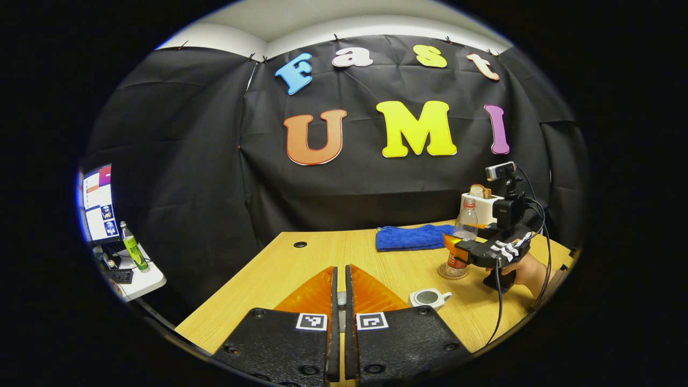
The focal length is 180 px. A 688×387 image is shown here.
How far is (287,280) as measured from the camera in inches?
14.61

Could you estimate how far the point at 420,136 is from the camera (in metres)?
0.634

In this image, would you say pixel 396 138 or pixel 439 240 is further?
pixel 396 138

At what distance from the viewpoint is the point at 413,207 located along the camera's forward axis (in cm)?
68.2

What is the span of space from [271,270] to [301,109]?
2.569 ft

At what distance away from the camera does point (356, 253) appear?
1.724 feet

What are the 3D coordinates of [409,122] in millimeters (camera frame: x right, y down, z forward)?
(287, -354, 635)

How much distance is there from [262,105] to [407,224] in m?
0.990

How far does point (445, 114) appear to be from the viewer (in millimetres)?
599

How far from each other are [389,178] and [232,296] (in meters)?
0.697

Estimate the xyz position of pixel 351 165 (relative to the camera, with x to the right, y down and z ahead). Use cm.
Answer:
(3.9, -14.2, 69.7)

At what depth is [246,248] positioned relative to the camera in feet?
2.290

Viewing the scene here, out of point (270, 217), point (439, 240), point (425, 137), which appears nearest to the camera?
point (439, 240)

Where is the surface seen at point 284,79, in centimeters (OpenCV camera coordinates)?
(-33.7, -76.4, 73.3)

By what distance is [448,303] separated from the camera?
234 millimetres

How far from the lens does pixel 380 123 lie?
667 millimetres

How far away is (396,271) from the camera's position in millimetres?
401

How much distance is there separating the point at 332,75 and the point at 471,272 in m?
1.089

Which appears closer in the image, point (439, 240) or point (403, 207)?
point (439, 240)

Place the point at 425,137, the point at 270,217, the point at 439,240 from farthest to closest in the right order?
the point at 270,217, the point at 425,137, the point at 439,240

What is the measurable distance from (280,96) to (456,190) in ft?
3.331

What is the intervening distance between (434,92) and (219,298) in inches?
45.96
